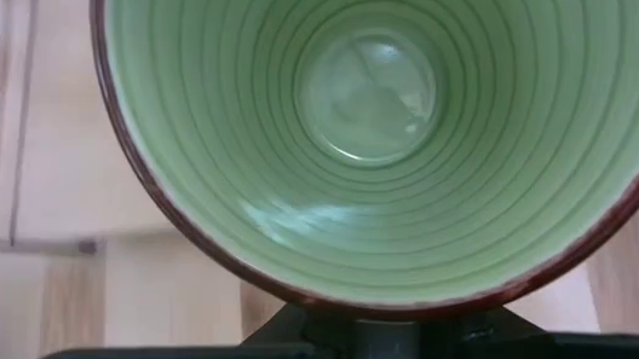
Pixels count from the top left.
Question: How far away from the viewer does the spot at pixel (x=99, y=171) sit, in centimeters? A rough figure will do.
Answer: 20

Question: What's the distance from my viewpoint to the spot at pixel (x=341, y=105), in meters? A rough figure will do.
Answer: 0.13

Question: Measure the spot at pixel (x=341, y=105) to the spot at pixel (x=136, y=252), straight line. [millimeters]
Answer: 177

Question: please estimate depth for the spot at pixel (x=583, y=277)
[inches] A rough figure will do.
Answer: 7

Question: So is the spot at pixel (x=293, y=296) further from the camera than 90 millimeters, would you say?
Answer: no

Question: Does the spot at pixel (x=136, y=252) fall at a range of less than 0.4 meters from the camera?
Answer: yes

